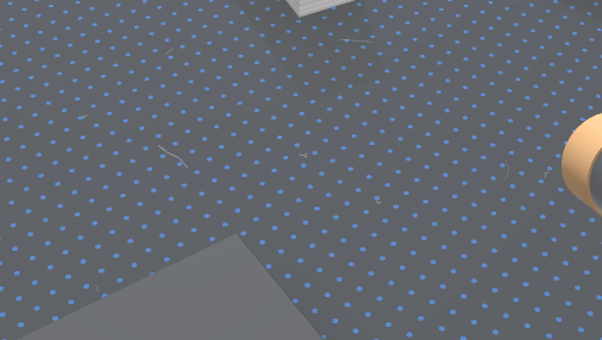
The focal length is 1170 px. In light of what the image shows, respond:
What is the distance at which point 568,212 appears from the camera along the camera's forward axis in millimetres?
623

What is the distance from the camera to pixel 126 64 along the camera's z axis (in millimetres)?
710

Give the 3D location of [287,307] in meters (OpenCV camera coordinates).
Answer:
(-0.006, 0.062, 0.528)

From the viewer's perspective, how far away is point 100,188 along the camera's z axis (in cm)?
63.9

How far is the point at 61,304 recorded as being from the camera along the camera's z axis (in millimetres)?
584

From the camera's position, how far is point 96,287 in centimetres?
59.1

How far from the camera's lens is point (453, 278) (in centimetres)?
59.2

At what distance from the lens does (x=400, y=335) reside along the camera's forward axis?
568mm

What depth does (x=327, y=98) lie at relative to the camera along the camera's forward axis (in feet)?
2.257

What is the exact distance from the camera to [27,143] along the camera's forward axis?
0.664 m
